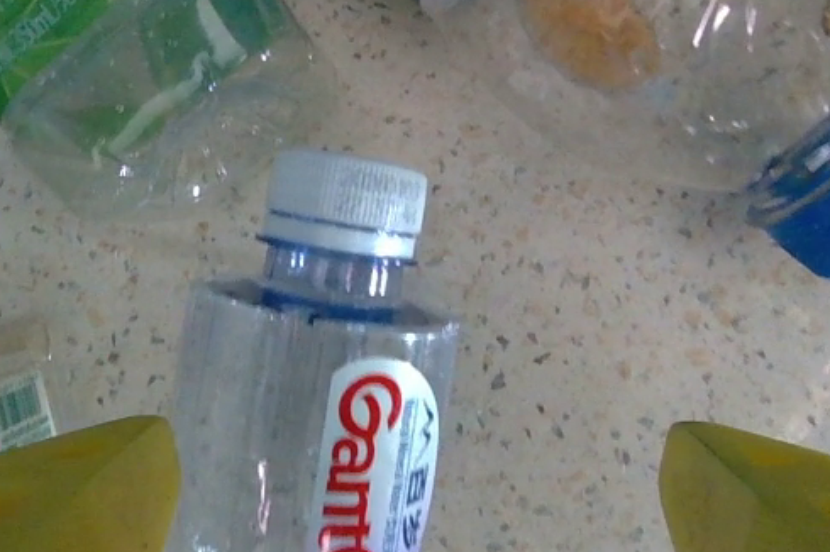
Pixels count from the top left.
From the camera's view, the space between the red-lettered label located at (368, 466) and the blue-capped bottle located at (663, 26) lies on which side of the red-lettered label located at (368, 466), left or right?
a) left
b) right
Answer: b) right
If the blue-capped bottle located at (663, 26) were spun around to face directly away from the red-lettered label located at (368, 466), which side of the picture would it be facing, right or left?
a) left
b) right
Answer: b) right
If you scatter-plot the objects' pixel coordinates on matplotlib's default y-up axes without inverting them, which of the red-lettered label located at (368, 466) or the blue-capped bottle located at (663, 26) is plotted lower?
a) the red-lettered label
b) the blue-capped bottle
Answer: b) the blue-capped bottle
